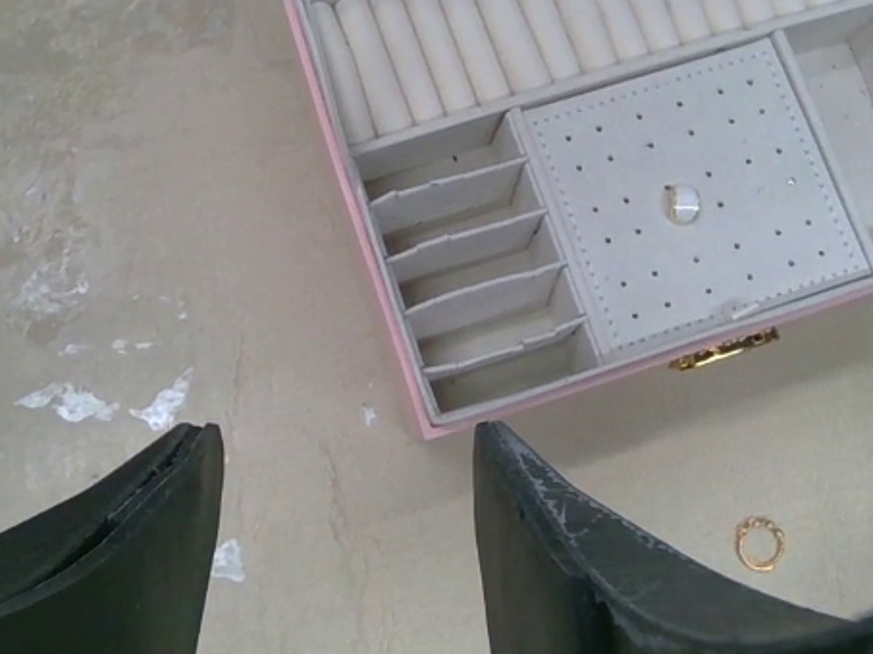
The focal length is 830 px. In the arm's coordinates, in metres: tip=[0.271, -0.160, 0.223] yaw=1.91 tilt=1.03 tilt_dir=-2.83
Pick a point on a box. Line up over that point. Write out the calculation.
Box: pixel (702, 166)
Going straight down, the gripper lands at: (349, 455)
Gap right in the image ≈ 0.128 m
Gap up in the image ≈ 0.102 m
Image right, in the arm's axes = (cos(yaw), sin(yaw)) = (cos(1.91), sin(1.91)) = (-0.333, 0.943)
Image up, in the arm's axes = (-sin(yaw), cos(yaw)) = (-0.943, -0.333)
Move = gap right × image right + gap up × image up = 0.128 × (-0.333, 0.943) + 0.102 × (-0.943, -0.333) = (-0.139, 0.087) m
Goal = tip + move = (0.271, -0.160) + (-0.139, 0.087) = (0.132, -0.073) m
Distance to move = √((-0.139)² + 0.087²) = 0.164 m
Already lined up (within 0.02 m)? 0.164 ≥ 0.02, so no
